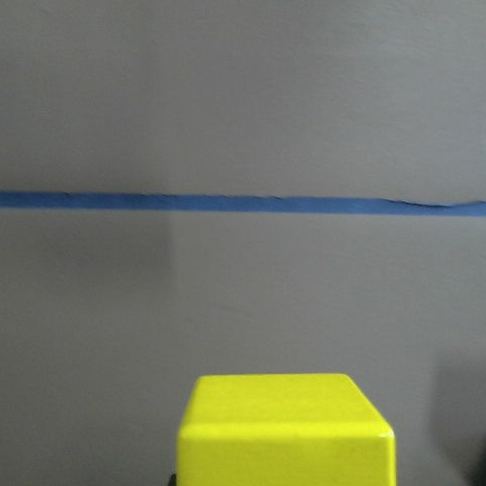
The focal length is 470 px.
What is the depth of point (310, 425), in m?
0.108
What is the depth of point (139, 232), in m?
0.277
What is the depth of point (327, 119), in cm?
28.5
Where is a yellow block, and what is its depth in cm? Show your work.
Location: (254, 429)
Edges: (179, 429), (391, 429)
Span in the image = 391 - 179 = 212 px
Real span ~ 4.9 cm
Depth = focal length * real span / span in the image = 470 * 4.9 / 212 = 10.9 cm
